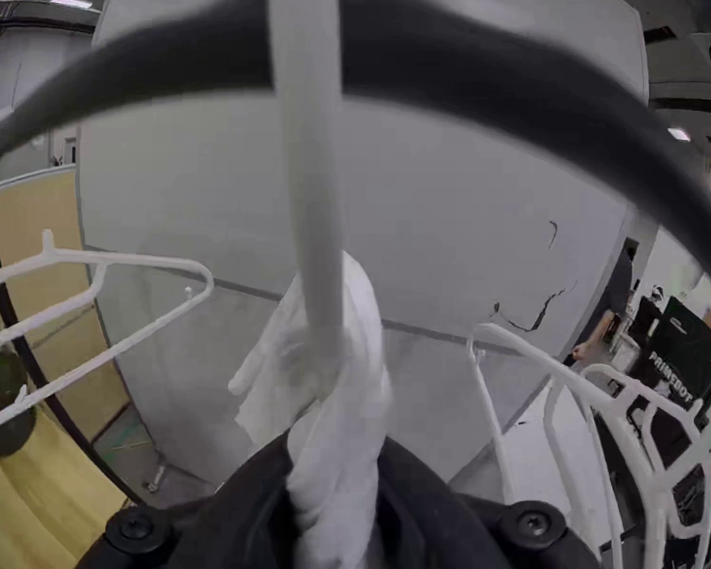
deeper of point (x=182, y=131) and point (x=423, y=388): point (x=423, y=388)
point (x=276, y=169) z distance from camera: 371 millimeters
point (x=493, y=402) range from camera: 510 millimeters
